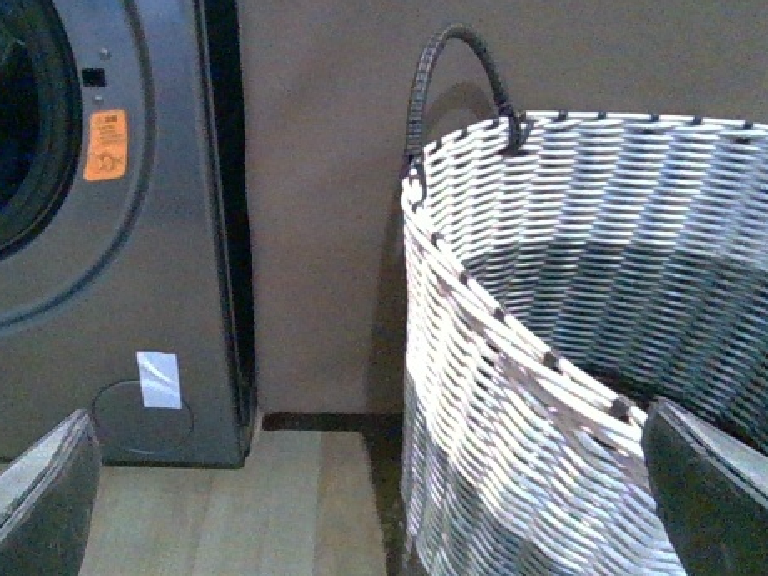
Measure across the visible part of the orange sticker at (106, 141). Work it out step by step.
Actual size ~ 6.2 cm
Edges: (104, 180), (108, 110)
Apparent size = sqrt((108 - 104)**2 + (180 - 110)**2) = 70 px
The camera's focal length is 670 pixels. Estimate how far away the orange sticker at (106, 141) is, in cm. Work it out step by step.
Distance from the camera = focal length * actual size / apparent size = 670 * 6.2 / 70 = 59.3 cm
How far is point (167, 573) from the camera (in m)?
0.673
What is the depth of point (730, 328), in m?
0.631
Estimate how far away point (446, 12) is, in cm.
48.8
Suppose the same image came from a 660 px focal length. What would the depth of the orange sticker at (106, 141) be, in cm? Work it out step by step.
Distance from the camera = focal length * actual size / apparent size = 660 * 6.2 / 70 = 58.5 cm
